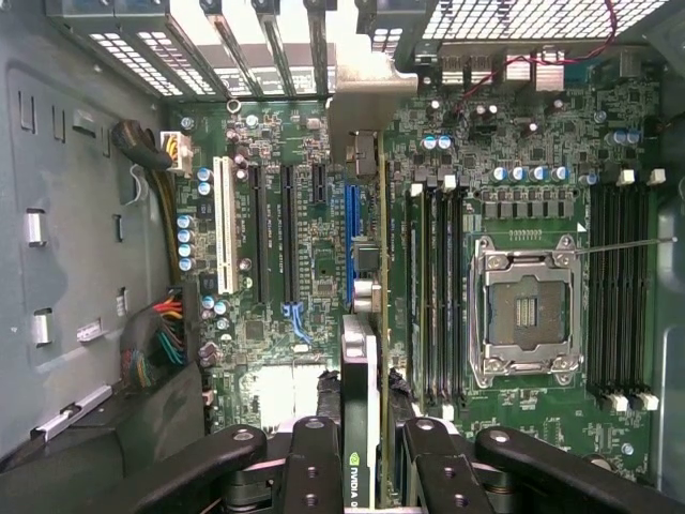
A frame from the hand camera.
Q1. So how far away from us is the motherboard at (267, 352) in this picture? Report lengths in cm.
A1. 28.3 centimetres.

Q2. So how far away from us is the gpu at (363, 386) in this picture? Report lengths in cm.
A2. 13.4 centimetres.

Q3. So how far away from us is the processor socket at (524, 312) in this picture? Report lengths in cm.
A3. 28.2 centimetres.

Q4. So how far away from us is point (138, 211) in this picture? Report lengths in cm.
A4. 24.1 centimetres.

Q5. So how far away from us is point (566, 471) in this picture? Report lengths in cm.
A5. 8.4 centimetres.

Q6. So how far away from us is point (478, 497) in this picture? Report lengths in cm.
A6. 7.5 centimetres.

